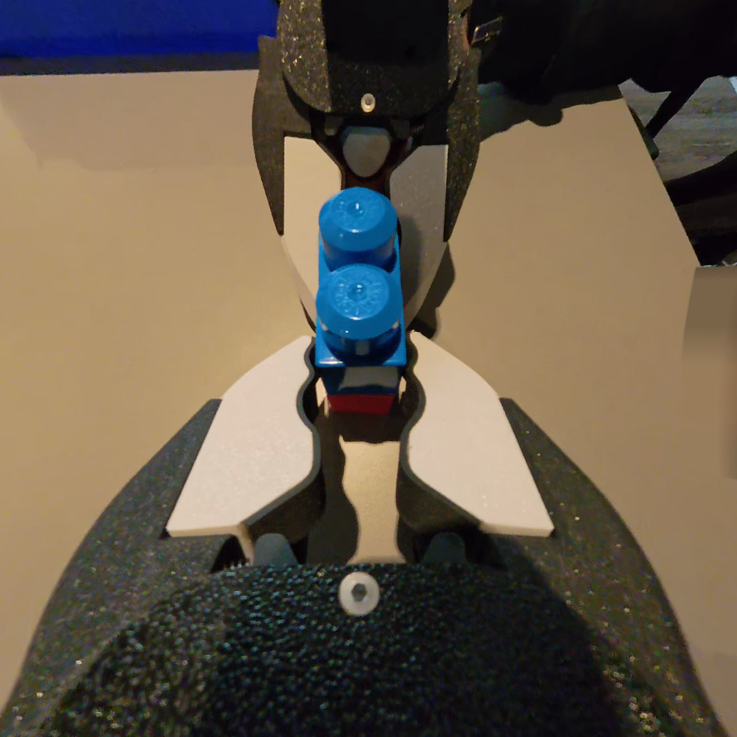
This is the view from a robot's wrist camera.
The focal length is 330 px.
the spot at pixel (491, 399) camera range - 0.096m
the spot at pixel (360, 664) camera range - 0.043m
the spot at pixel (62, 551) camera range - 0.156m
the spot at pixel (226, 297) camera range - 0.207m
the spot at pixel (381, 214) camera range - 0.108m
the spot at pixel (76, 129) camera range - 0.253m
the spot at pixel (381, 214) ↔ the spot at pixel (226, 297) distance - 0.136m
